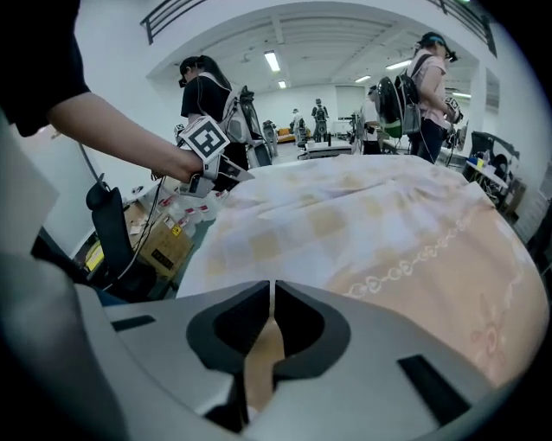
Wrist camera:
[request] Estimate how far from the lens the point at <203, 119> is.
[reply] Its depth is about 18.4 cm.
[request] From where this photo was taken, how far away is the point at <170, 182>?
[reply] That's 142.7 cm.
[request] Based on this photo, what's the distance between the point at <170, 170> and the point at <213, 214>?
[reply] Around 159.4 cm, point to point.
[request] Could you figure out which of the point at <170, 170> and the point at <235, 172> is farther away?
[reply] My answer is the point at <235, 172>.
